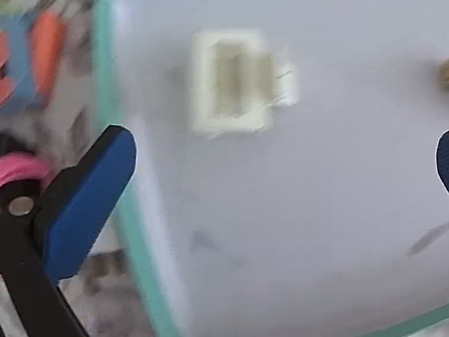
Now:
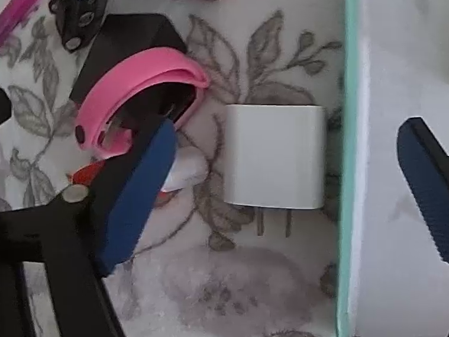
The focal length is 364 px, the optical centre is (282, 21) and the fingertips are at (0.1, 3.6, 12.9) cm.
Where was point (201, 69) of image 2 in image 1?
[40, 164]
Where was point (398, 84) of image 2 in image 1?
[166, 147]
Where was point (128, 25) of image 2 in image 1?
out of view
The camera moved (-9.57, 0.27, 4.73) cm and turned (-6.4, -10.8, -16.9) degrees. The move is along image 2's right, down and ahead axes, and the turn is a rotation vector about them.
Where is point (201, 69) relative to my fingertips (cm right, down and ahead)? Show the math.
In image 1: (40, 164)
Lens distortion: too large to triangulate
Depth by eye ≈ 17.1 cm
Right of the camera = (x − centre x) × depth ÷ focal length = (201 − 282) × 17.1 ÷ 364 = -3.8 cm
Down from the camera = (y − centre y) × depth ÷ focal length = (69 − 21) × 17.1 ÷ 364 = 2.3 cm
Offset = (right, down, depth) − fingertips = (-3.8, 2.3, 17.1) − (0.1, 3.6, 12.9) = (-3.9, -1.3, 4.2) cm
Between the fingers? no
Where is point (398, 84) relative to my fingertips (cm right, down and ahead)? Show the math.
In image 1: (166, 147)
Lens distortion: too large to triangulate
Depth by eye ≈ 15.9 cm
Right of the camera ≈ 5.3 cm
Down from the camera ≈ 2.9 cm
Offset = (right, down, depth) − fingertips = (5.3, 2.9, 15.9) − (0.1, 3.6, 12.9) = (5.2, -0.7, 3.0) cm
Between the fingers? no
